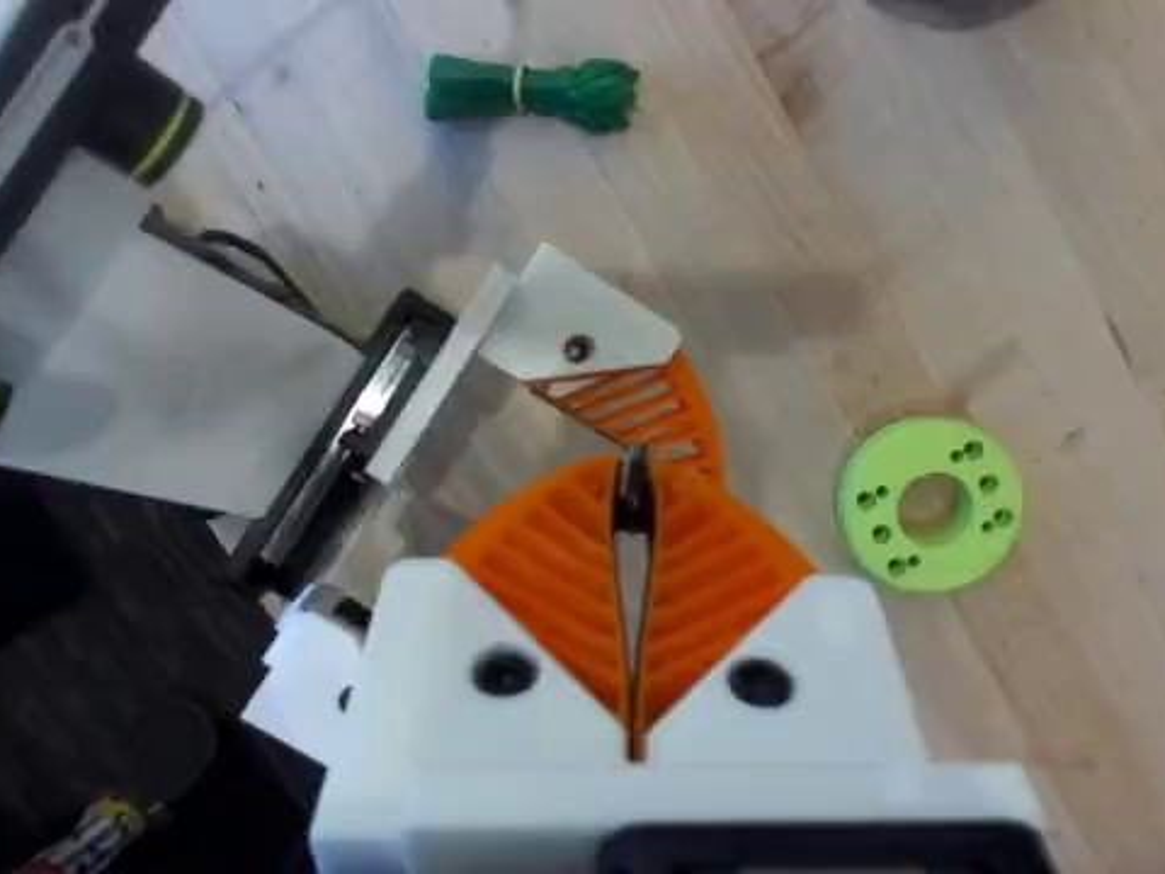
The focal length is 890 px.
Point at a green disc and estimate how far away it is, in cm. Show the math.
Pixel: (938, 559)
Edge pixels: (838, 504), (1023, 504)
Size in the image = 1023 − 838 = 185 px
Actual size ≈ 9.0 cm
Depth = focal length × actual size / size in the image = 890 × 9.0 / 185 = 43.3 cm
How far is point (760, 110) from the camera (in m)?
0.427
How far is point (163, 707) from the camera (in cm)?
139.7
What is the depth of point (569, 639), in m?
0.125
